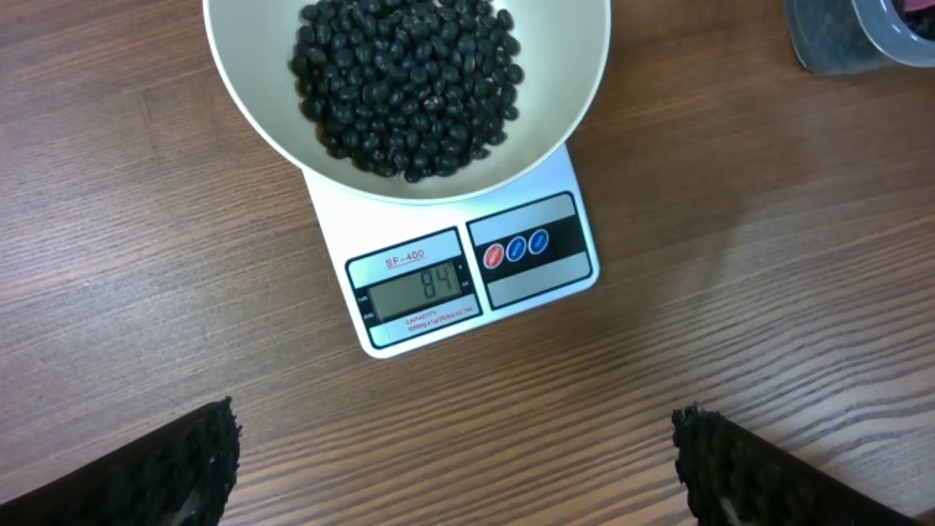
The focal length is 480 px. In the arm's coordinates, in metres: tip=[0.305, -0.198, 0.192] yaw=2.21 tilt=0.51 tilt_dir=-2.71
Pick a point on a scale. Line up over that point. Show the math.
Scale: at (471, 219)
Spot straight below the gripper: (430, 332)
Error right in the image ≈ 0.021 m
Error up in the image ≈ 0.067 m
Image right, in the arm's axes = (cos(yaw), sin(yaw)) = (cos(2.21), sin(2.21)) = (-0.597, 0.803)
Image up, in the arm's axes = (-sin(yaw), cos(yaw)) = (-0.803, -0.597)
Move = error right × image right + error up × image up = 0.021 × (-0.597, 0.803) + 0.067 × (-0.803, -0.597) = (-0.066, -0.023) m
New position = tip + move = (0.305, -0.198) + (-0.066, -0.023) = (0.239, -0.221) m
Distance to move = √((-0.066)² + (-0.023)²) = 0.070 m
Lined up already (within 0.02 m)? 0.070 ≥ 0.02, so no
